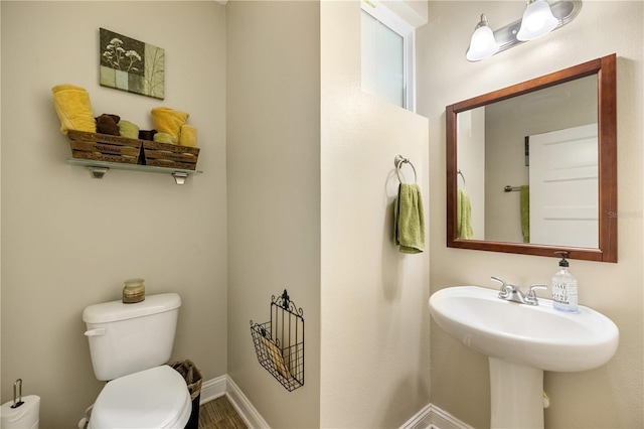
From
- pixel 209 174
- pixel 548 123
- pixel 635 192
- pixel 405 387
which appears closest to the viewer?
pixel 635 192

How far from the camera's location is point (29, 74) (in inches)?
49.2

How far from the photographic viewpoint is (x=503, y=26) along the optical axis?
4.25 ft

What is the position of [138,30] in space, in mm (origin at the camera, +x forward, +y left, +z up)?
(1525, 1037, 1037)

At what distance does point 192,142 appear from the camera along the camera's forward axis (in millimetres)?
1553

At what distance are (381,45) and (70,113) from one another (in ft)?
5.28

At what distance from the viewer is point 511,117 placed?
129 centimetres

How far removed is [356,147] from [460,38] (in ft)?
3.01

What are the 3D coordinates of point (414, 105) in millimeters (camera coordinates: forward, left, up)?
(1658, -565, 670)

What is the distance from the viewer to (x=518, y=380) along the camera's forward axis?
1.07m

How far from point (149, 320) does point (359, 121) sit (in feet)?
4.69

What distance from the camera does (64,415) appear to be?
1334 millimetres

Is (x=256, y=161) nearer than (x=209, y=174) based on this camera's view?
Yes

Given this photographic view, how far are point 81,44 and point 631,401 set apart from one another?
2.83 metres

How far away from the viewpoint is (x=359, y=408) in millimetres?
1200

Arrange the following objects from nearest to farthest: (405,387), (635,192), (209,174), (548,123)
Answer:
(635,192) < (548,123) < (405,387) < (209,174)

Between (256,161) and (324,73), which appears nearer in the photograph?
(324,73)

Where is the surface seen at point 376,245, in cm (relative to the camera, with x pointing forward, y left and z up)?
(129, -26, -15)

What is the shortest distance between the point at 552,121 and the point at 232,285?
1905 millimetres

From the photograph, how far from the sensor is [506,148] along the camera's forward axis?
4.33ft

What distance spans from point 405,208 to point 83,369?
5.96 feet

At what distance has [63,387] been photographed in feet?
4.38
